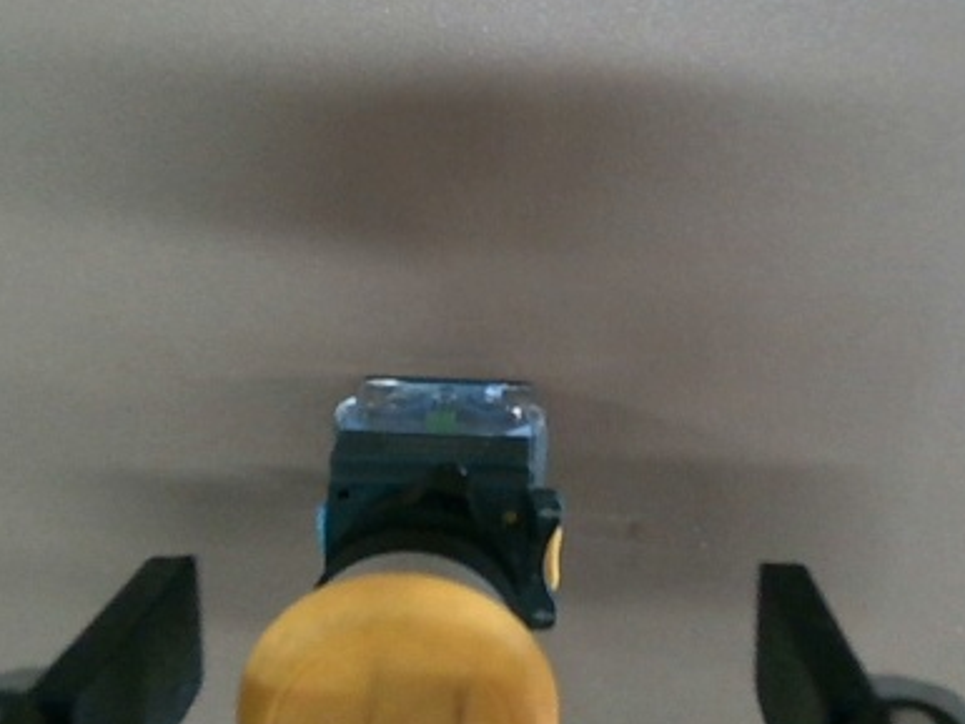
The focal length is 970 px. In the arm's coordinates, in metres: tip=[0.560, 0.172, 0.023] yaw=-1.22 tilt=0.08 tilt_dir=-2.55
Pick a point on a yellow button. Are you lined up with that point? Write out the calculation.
Yellow button: at (402, 712)
Spot straight below the gripper: (488, 589)
Error right in the picture ~ -0.008 m
Error up in the picture ~ 0.015 m (measured in the arm's xy plane; from this camera angle, the point appears below the landing spot)
Picture right, in the arm's axes = (cos(yaw), sin(yaw)) = (cos(-1.22), sin(-1.22)) = (0.344, -0.939)
Picture up, in the arm's axes = (-sin(yaw), cos(yaw)) = (0.939, 0.344)
Move = error right * picture right + error up * picture up = -0.008 * (0.344, -0.939) + 0.015 * (0.939, 0.344) = (0.011, 0.013) m
New position = tip + move = (0.560, 0.172) + (0.011, 0.013) = (0.571, 0.185) m
Distance to move = sqrt(0.011**2 + 0.013**2) = 0.017 m
Lined up (within 0.02 m)? 0.017 < 0.02, so yes
